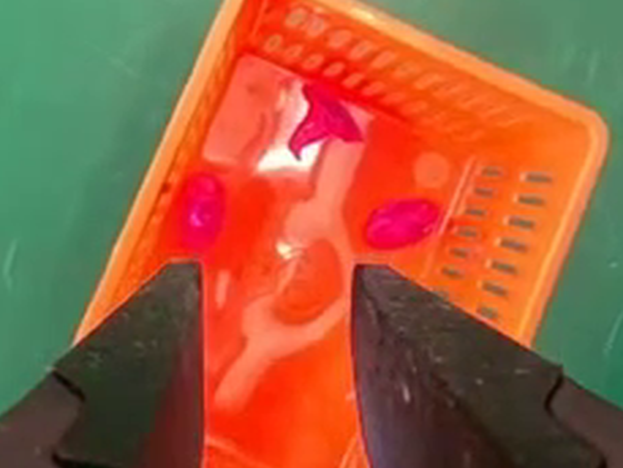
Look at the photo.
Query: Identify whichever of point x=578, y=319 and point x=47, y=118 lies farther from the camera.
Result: point x=578, y=319
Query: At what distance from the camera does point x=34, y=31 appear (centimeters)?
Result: 26.9cm
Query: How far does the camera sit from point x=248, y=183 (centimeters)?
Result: 28.6cm
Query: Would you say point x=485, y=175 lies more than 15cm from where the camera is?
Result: yes
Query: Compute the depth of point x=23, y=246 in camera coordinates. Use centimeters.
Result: 27.5cm
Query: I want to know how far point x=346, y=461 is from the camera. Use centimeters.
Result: 30.0cm
